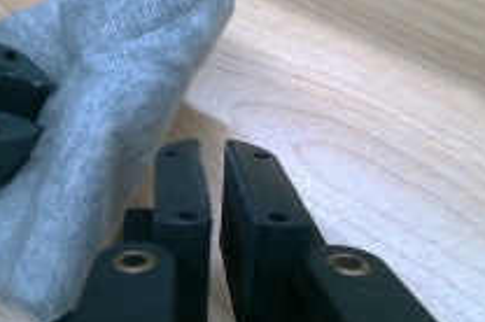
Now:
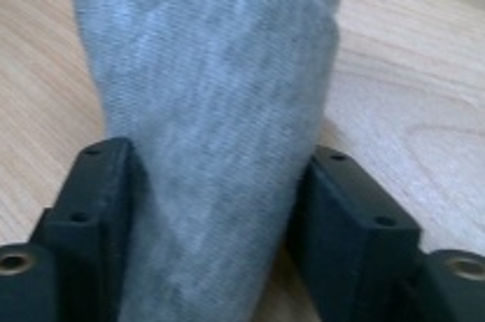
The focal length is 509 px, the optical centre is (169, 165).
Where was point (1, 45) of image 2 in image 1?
out of view
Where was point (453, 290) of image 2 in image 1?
on the gripper
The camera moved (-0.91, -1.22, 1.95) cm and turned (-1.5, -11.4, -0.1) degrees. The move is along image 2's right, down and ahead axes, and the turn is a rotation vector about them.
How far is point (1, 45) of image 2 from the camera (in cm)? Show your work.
Same point in image 1: out of view, so can't triangulate
Depth by eye: about 17.5 cm
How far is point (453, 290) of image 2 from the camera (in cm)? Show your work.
Same point in image 1: it moves with the camera, so can't triangulate
Depth by eye: about 6.1 cm
